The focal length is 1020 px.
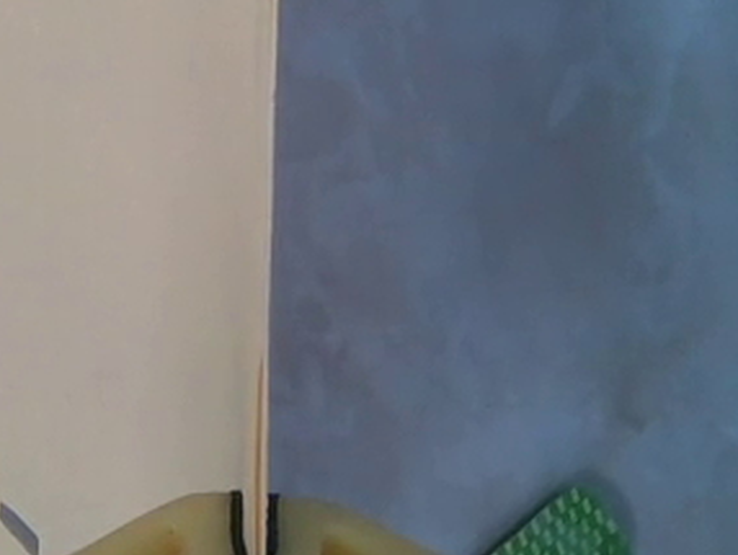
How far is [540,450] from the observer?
278 millimetres

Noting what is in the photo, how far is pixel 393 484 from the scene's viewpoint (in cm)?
26.7

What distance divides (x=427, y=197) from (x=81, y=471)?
0.442 feet

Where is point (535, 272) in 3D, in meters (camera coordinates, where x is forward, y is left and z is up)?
(0.270, -0.042, 0.002)

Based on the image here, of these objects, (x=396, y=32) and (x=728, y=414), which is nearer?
(x=396, y=32)

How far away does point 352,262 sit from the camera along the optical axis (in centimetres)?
25.5

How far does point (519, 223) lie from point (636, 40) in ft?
0.188

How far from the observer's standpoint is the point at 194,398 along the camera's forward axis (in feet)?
0.380

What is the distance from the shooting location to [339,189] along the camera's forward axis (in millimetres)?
251

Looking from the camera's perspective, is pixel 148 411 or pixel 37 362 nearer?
pixel 148 411

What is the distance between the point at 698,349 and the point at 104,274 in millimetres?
198

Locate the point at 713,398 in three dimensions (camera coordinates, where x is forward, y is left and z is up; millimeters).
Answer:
(292, -93, -32)

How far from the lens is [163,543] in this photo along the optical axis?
8.3cm

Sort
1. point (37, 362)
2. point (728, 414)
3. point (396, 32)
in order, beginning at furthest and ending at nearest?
point (728, 414) > point (396, 32) > point (37, 362)

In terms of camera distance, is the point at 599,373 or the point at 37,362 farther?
the point at 599,373

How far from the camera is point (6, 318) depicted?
0.166m

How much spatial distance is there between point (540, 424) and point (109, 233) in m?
0.171

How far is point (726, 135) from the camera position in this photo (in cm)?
28.2

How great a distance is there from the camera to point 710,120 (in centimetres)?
28.0

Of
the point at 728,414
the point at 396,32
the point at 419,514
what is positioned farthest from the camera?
the point at 728,414

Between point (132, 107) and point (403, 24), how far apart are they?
139 mm

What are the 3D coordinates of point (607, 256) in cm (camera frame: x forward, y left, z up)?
(27.6, -6.2, 0.6)

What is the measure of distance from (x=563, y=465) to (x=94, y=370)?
0.171 metres
